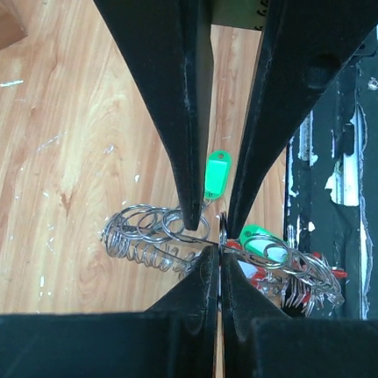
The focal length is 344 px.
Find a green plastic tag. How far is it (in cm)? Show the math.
Position in the image: (215, 174)
Endpoints: (210, 199), (222, 150)
Size in the image = sqrt((222 - 210)^2 + (199 - 150)^2) = 50 px
Real size: about 4.8 cm
Depth = focal length * real size / size in the image = 344 * 4.8 / 50 = 33.0 cm
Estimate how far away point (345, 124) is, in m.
0.316
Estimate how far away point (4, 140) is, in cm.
34.7
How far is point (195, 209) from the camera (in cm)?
12.4
